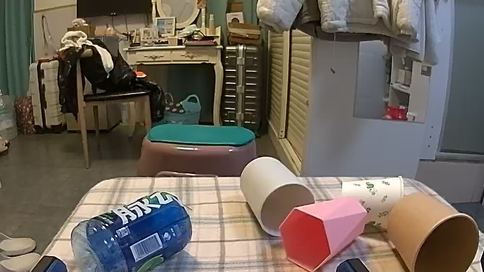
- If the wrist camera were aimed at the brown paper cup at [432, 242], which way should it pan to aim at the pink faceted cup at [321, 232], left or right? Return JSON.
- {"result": "left"}
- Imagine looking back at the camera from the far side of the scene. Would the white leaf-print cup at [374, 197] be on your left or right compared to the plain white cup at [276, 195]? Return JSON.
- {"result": "left"}
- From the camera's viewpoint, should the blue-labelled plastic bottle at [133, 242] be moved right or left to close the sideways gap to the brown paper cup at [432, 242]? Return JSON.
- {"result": "right"}
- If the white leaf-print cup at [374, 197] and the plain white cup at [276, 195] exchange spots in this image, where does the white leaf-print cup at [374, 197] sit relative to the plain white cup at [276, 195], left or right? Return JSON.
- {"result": "left"}
